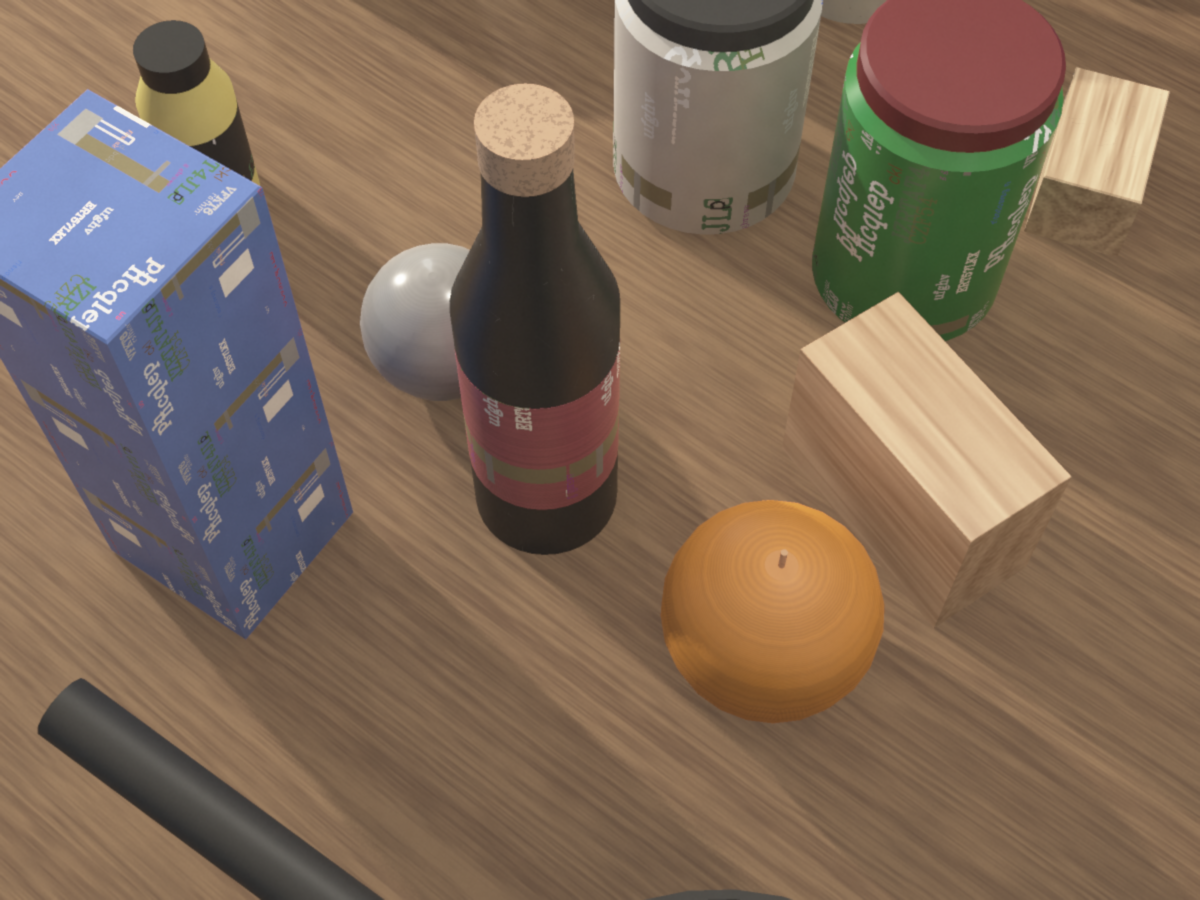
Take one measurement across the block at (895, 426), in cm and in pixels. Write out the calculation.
Physical size ≈ 12.6 cm
Endpoints: (821, 337), (1018, 571)
Apparent size = √((1018 - 821)² + (571 - 337)²) = 306 px
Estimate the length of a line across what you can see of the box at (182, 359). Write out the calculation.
Physical size ≈ 9.9 cm
Endpoints: (27, 403), (300, 326)
Apparent size = √((300 - 27)² + (403 - 326)²) = 284 px
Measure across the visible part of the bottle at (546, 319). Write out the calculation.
Physical size ≈ 5.8 cm
Endpoints: (451, 319), (619, 319)
Apparent size = 619 - 451 = 168 px
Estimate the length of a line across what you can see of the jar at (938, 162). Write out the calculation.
Physical size ≈ 8.1 cm
Endpoints: (833, 143), (1037, 180)
Apparent size = √((1037 - 833)² + (180 - 143)²) = 207 px
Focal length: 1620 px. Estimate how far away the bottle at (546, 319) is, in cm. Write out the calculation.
Distance = focal length · physical size / apparent size = 1620 · 5.8 / 168 = 55.9 cm
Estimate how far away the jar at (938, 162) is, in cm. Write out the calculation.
Distance = focal length · physical size / apparent size = 1620 · 8.1 / 207 = 63.4 cm
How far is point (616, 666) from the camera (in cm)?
64.7
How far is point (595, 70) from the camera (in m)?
0.81
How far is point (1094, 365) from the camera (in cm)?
71.9
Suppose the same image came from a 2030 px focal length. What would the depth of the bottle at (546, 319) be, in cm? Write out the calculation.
Distance = focal length · physical size / apparent size = 2030 · 5.8 / 168 = 70.1 cm
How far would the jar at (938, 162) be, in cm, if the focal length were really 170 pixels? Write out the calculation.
Distance = focal length · physical size / apparent size = 170 · 8.1 / 207 = 6.7 cm
